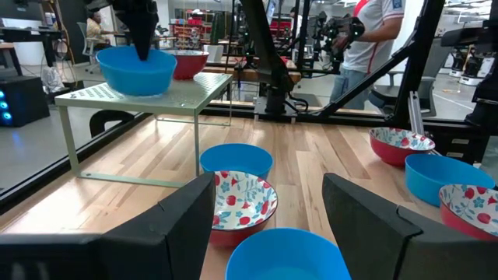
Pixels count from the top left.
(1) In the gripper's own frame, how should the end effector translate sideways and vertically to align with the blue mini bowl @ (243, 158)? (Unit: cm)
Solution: left by 2.6; down by 12.7
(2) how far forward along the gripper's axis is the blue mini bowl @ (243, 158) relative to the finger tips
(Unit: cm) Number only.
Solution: 32.1
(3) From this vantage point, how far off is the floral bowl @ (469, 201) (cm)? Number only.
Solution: 34.1
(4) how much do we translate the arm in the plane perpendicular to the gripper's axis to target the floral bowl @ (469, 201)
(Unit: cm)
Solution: right by 28.8; down by 13.8
